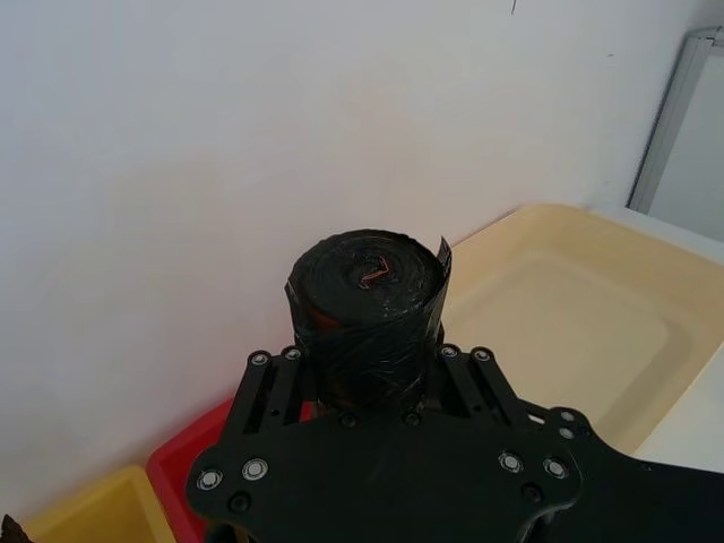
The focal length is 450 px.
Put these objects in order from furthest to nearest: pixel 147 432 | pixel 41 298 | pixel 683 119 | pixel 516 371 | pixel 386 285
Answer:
pixel 683 119 > pixel 516 371 > pixel 147 432 > pixel 41 298 > pixel 386 285

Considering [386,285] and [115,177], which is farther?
[115,177]

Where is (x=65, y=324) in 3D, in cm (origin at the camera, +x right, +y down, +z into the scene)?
(-18.0, 3.1, 26.8)

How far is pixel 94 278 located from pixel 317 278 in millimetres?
198

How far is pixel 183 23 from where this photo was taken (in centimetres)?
24.3

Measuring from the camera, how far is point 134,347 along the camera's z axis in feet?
1.007

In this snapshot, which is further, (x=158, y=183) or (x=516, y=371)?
(x=516, y=371)

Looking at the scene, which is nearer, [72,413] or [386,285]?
[386,285]

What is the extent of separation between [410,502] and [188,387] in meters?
0.300

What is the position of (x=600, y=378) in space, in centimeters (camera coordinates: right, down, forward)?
(26.0, 11.4, 48.1)

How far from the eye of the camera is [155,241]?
28.8 centimetres

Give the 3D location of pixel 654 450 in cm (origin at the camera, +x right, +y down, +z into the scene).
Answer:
(28.4, 17.2, 42.6)

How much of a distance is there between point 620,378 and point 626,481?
43.7 centimetres

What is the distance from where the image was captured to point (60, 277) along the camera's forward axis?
0.839 ft

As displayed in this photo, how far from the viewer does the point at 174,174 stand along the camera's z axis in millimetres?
279

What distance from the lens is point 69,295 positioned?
0.864 feet

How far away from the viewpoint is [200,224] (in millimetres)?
305

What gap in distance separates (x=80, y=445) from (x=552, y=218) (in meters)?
0.577

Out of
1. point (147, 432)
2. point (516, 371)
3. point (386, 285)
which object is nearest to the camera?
point (386, 285)

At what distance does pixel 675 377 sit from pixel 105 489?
54.2cm

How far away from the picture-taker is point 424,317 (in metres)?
0.134

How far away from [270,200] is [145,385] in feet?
0.542

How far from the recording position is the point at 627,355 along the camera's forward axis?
0.505 meters
